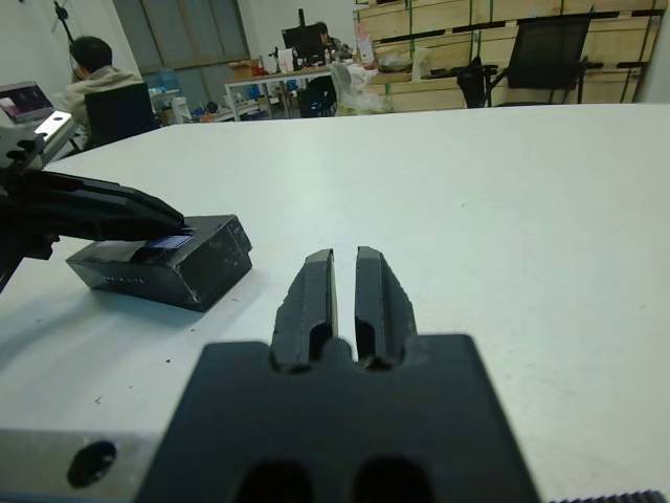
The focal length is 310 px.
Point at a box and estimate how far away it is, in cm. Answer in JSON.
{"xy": [173, 263], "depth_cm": 16.6}
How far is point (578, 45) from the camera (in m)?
1.79
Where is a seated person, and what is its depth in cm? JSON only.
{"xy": [99, 79], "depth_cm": 179.6}
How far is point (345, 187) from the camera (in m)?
0.32
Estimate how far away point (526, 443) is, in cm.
10.4
